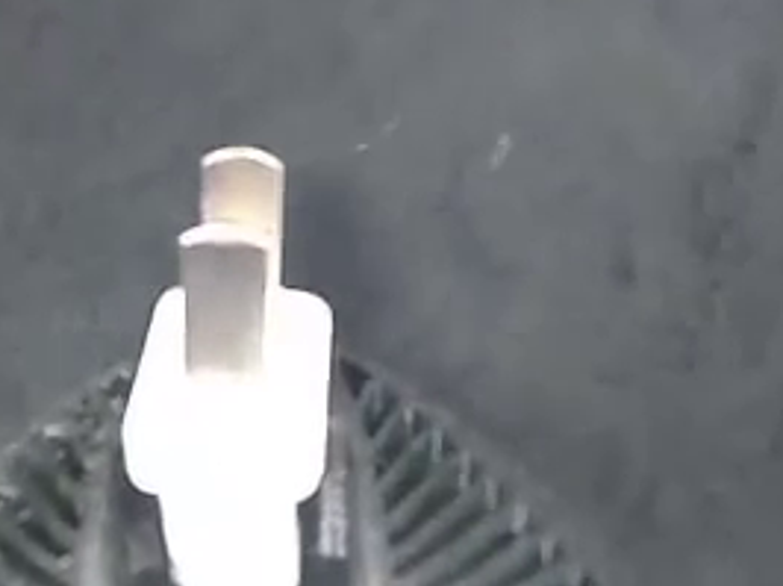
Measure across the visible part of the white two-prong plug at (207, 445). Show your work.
Physical size ≈ 1.6 cm
Edge pixels: (126, 439), (325, 455)
Apparent size = √((325 − 126)² + (455 − 439)²) = 200 px
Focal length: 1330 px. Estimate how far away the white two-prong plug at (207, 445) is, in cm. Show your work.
Distance from the camera = focal length × physical size ÷ apparent size = 1330 × 1.6 ÷ 200 = 10.6 cm
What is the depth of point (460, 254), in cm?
12.5
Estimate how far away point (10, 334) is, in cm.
12.0
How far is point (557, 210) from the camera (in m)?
0.126
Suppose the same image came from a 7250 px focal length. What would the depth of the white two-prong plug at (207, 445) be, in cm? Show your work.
Distance from the camera = focal length × physical size ÷ apparent size = 7250 × 1.6 ÷ 200 = 58.0 cm
